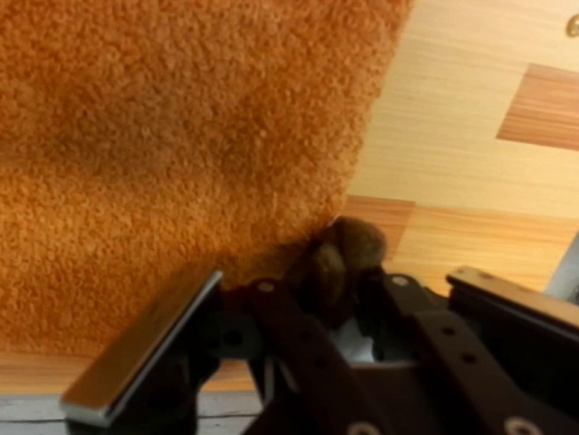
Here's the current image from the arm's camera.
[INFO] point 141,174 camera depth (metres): 0.14
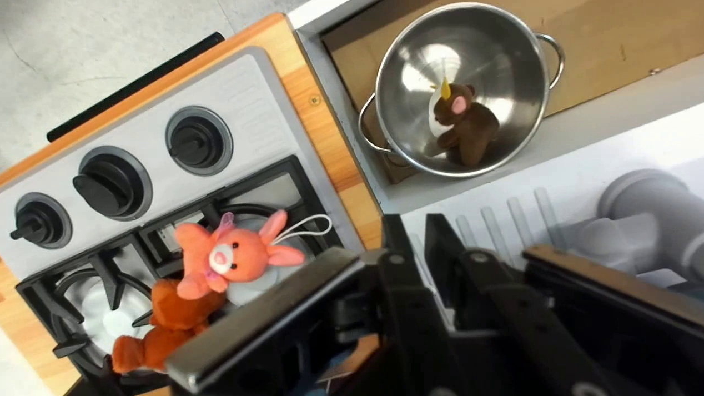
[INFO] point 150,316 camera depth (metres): 0.32
